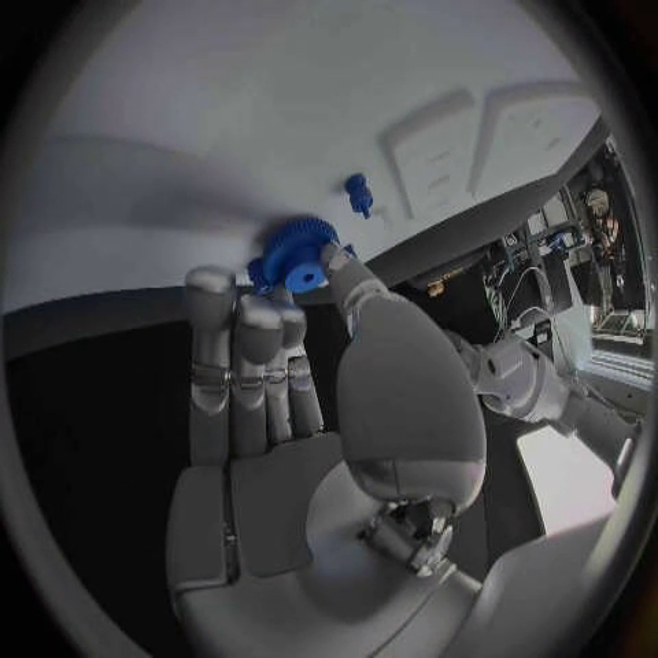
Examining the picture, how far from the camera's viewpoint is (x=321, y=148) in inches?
2.76

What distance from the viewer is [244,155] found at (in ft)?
0.20

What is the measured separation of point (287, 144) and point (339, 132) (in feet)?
0.08

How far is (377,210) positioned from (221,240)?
119 mm

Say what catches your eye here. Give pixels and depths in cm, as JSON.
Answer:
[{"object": "gear", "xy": [291, 254], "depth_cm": 12.3}]

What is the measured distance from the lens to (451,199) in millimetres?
136

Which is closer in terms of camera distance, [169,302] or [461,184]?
[461,184]

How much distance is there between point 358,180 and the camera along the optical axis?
0.305 ft

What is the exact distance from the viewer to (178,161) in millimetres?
47

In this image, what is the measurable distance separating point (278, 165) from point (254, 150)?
1.5 cm

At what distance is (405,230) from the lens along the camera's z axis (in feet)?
0.62

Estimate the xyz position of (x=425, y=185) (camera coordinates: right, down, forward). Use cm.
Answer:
(7.5, -8.5, 10.9)

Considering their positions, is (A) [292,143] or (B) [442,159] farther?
(B) [442,159]

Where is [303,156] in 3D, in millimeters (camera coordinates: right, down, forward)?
(-9, -64, 72)

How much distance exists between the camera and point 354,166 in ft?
0.28

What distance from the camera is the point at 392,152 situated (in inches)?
3.02

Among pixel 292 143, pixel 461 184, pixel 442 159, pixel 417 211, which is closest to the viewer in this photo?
pixel 292 143

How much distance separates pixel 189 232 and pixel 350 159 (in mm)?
94
